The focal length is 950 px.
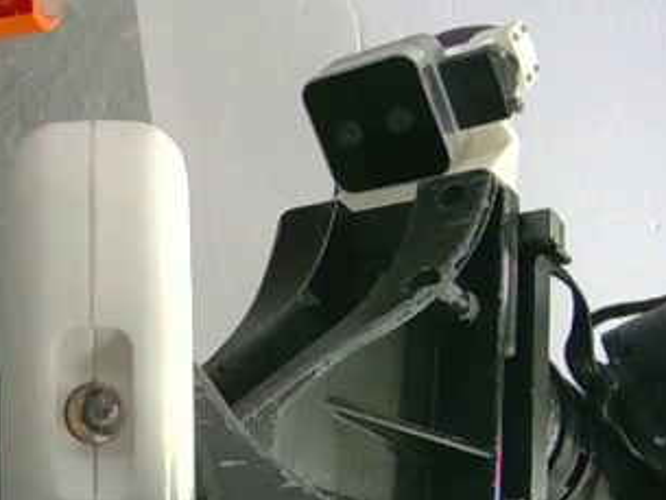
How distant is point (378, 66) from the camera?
30.4 cm

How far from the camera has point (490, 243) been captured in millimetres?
268

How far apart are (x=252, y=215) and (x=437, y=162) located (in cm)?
46.5

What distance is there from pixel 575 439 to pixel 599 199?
48.7 centimetres

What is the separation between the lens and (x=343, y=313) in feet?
0.880

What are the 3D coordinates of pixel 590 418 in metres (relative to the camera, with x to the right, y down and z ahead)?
(0.079, 0.054, 0.324)

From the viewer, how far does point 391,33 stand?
0.755 metres

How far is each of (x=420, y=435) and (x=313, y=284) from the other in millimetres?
53

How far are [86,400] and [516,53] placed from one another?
0.871ft

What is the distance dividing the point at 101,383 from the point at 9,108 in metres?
0.360

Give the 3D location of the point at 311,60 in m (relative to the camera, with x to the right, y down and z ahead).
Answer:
(-0.021, -0.149, 0.755)

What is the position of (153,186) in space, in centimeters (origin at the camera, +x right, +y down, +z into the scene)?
(-1.6, -0.6, 8.2)

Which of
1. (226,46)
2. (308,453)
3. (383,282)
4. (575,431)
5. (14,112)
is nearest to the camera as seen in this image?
(308,453)

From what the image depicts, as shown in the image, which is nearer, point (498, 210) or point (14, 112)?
point (498, 210)

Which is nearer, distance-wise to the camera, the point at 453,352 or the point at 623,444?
the point at 453,352

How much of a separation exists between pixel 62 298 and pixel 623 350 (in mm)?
268

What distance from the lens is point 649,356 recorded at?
1.035 feet

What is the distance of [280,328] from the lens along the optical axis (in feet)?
0.815

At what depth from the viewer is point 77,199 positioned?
8.0cm

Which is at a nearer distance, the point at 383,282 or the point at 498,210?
the point at 383,282

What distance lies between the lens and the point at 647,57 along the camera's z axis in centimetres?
76.0

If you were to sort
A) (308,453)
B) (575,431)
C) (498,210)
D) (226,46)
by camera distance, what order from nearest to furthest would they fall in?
(308,453)
(498,210)
(575,431)
(226,46)

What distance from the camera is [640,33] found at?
75.7cm
